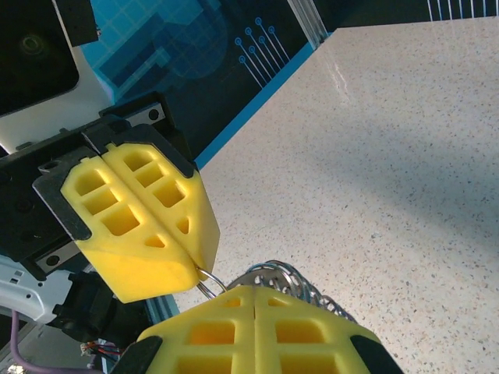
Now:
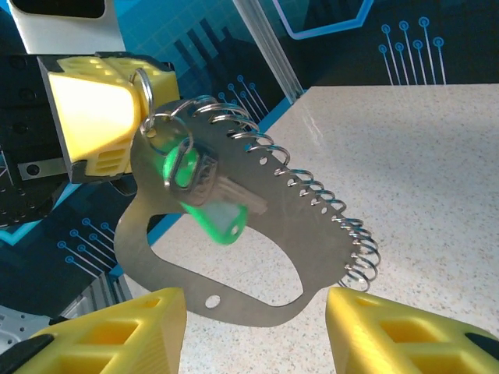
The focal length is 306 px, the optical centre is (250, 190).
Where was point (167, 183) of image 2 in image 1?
moved
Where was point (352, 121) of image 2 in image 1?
[383, 66]
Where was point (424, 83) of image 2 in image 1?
[471, 16]
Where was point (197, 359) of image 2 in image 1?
hidden
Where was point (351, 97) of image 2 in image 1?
[382, 37]
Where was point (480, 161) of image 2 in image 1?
out of view
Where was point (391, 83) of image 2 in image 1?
[430, 19]
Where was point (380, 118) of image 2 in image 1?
[415, 61]
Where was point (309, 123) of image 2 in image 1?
[333, 69]
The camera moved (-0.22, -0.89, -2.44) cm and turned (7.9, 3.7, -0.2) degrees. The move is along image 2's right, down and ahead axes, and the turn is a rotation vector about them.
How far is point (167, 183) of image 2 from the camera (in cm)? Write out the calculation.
Same point in image 1: it moved, so can't triangulate
Depth ~ 11.4 cm
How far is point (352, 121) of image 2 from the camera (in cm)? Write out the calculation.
Same point in image 1: (383, 66)
Lens distortion: small
Corrected for the turn = (383, 66) rotated by (-7.9, -3.7, 0.2) degrees = (355, 116)
Disparity in y = 116 - 121 = -5 px, too small to triangulate
Depth ~ 64.5 cm
